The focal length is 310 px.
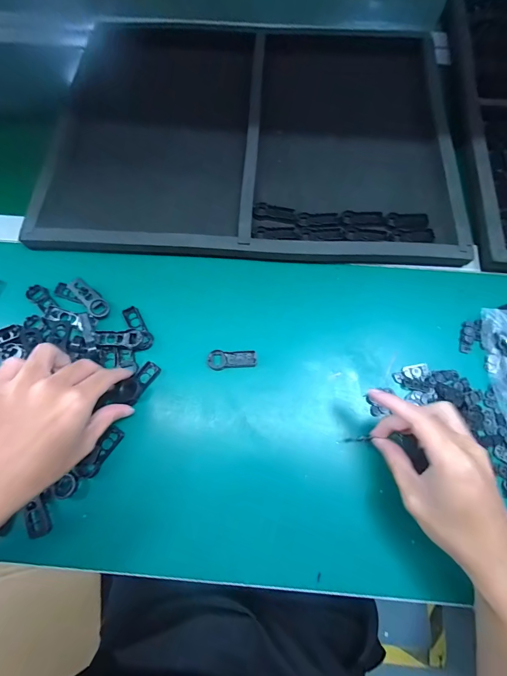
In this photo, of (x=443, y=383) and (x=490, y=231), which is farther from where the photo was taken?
(x=490, y=231)

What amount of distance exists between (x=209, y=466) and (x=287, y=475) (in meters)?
0.082

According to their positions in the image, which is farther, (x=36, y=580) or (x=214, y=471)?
(x=36, y=580)

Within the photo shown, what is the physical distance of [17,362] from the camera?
10.41 inches

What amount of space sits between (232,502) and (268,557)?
58 millimetres

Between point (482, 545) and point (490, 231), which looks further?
point (490, 231)

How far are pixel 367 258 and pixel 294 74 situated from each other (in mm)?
331

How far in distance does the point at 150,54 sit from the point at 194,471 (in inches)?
22.70

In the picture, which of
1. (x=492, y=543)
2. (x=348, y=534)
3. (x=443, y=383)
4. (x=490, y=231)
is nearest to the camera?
(x=492, y=543)

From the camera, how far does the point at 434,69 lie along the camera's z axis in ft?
1.562

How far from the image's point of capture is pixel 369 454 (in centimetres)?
32.4

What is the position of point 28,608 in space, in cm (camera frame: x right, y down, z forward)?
(-42.6, 51.3, 59.1)

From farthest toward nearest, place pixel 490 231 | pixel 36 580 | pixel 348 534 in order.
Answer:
pixel 36 580 → pixel 490 231 → pixel 348 534

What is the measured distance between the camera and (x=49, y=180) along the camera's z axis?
0.402 meters

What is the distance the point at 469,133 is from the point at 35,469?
643mm

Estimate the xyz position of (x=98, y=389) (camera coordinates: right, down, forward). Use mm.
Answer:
(-136, 46, 274)

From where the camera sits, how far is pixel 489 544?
22.6cm

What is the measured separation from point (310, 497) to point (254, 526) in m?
0.062

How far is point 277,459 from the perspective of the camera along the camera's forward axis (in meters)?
0.324

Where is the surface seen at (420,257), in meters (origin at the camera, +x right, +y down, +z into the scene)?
(0.205, -0.098, 0.383)

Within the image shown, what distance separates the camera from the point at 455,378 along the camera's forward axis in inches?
13.65

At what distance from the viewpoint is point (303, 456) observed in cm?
32.4

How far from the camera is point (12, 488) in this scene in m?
0.222
